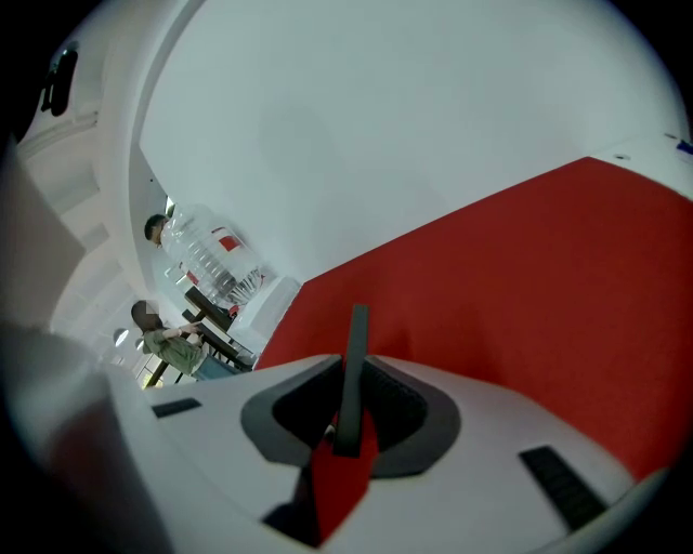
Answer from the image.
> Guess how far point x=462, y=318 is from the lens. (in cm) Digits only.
19.6
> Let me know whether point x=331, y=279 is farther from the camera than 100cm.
No.
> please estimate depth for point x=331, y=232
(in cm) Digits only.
54.6
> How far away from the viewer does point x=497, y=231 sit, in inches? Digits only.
10.1
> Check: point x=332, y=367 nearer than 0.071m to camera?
No.
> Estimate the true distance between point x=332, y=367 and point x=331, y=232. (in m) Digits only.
0.500
